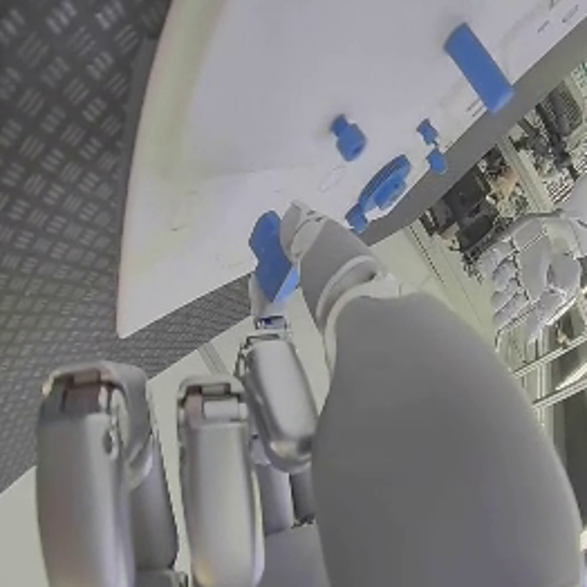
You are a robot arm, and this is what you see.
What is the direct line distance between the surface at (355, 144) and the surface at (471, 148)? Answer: 50.7 centimetres.
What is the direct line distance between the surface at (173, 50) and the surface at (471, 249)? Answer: 205.8 centimetres.
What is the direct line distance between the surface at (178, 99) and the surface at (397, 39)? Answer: 8.7 centimetres.
